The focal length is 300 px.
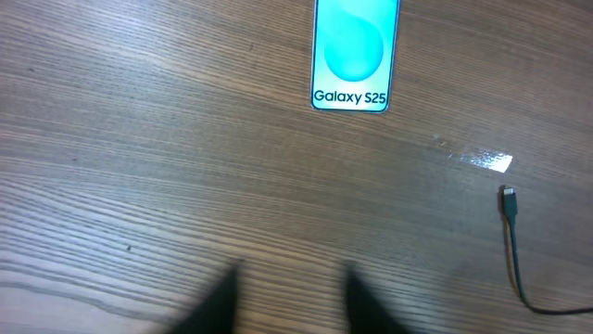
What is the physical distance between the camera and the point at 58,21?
0.237 m

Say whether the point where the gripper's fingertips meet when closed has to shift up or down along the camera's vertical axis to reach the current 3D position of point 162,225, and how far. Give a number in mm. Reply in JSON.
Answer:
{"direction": "down", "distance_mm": 22}

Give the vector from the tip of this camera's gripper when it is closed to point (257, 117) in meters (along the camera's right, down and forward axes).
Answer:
(-0.035, -0.079, 0.173)

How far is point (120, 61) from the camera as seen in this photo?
0.814 feet

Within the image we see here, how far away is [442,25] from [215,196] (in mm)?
256

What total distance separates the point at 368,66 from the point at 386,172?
10.0 centimetres

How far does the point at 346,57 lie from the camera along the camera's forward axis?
0.254 meters

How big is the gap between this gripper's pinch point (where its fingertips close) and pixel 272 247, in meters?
0.211

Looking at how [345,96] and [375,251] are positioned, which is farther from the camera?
[375,251]

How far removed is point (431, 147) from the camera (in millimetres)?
289

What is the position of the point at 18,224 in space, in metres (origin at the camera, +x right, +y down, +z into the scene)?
(-0.257, 0.052, 0.275)

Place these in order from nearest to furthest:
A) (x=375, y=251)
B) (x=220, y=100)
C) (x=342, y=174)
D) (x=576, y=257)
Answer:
(x=220, y=100), (x=342, y=174), (x=375, y=251), (x=576, y=257)

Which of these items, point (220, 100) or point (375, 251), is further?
point (375, 251)

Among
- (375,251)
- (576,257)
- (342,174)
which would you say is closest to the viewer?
(342,174)

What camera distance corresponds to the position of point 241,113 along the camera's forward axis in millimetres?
266

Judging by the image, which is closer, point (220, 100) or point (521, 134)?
point (220, 100)

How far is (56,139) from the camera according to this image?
259mm

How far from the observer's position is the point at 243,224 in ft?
0.957

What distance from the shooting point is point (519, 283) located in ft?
1.100

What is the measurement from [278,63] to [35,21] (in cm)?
19.4

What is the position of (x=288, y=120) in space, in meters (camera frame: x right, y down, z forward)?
(-0.008, -0.043, 0.271)

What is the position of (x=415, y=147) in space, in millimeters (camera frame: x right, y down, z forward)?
(113, -20, 287)

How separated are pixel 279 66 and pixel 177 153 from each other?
119 millimetres

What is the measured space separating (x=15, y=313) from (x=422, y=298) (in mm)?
420

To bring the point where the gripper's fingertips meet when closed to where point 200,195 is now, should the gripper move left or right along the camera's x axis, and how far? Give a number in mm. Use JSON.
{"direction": "left", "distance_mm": 89}

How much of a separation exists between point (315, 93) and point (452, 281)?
253 mm

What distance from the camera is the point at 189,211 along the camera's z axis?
0.284 meters
